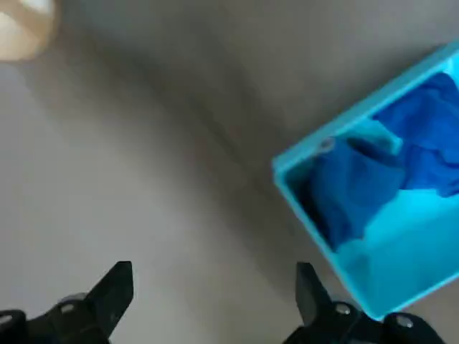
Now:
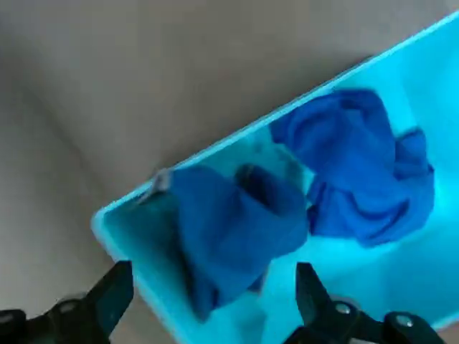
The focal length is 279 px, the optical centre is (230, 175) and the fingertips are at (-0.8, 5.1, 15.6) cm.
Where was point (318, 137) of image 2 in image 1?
[409, 112]
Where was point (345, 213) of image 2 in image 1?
[431, 167]
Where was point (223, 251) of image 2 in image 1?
[354, 195]
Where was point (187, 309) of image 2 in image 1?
[322, 242]
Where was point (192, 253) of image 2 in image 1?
[337, 196]
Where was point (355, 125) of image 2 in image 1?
[437, 100]
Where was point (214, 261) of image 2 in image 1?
[349, 202]
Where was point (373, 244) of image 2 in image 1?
[453, 191]
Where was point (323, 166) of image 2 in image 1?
[414, 133]
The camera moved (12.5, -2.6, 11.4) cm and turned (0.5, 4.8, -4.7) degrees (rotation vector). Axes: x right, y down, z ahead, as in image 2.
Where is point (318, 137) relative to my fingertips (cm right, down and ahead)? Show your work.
Match in image 1: (409, 112)
Lens distortion: small
Corrected for the turn = (409, 112) rotated by (-0.5, -4.8, 4.7) degrees = (382, 131)
Shift in x = 382 - 318 = 64 px
Pixels from centre = 382 - 230 = 152 px
Depth = (focal length * move right - pixels from centre * move ahead) / shift = (279 * 12.5 - 152 * 11.4) / 64 = (3487.5 - 1732.8) / 64 = 1754.7 / 64 = 27.4 cm
Right of the camera = (x - centre x) * depth / focal length = (318 - 230) * 27.4 / 279 = 8.6 cm
Down from the camera = (y - centre y) * depth / focal length = (137 - 175) * 27.4 / 279 = -3.7 cm
From the fingertips = (right, down, depth) - fingertips = (8.6, -3.7, 27.4) - (-0.8, 5.1, 15.6) = (9.4, -8.8, 11.8) cm
Would closing now pinch that exact spot? no
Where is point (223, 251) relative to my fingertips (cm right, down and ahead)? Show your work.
Match in image 1: (354, 195)
Lens distortion: small
Corrected for the turn = (354, 195) rotated by (-0.5, -4.8, 4.7) degrees = (325, 206)
Shift in x = 325 - 223 = 102 px
Pixels from centre = 325 - 230 = 95 px
Depth = (focal length * move right - pixels from centre * move ahead) / shift = (279 * 12.5 - 95 * 11.4) / 102 = (3487.5 - 1083) / 102 = 2404.5 / 102 = 23.6 cm
Right of the camera = (x - centre x) * depth / focal length = (223 - 230) * 23.6 / 279 = -0.6 cm
Down from the camera = (y - centre y) * depth / focal length = (251 - 175) * 23.6 / 279 = 6.4 cm
From the fingertips = (right, down, depth) - fingertips = (-0.6, 6.4, 23.6) - (-0.8, 5.1, 15.6) = (0.2, 1.3, 8.0) cm
Would closing now pinch that exact spot? no
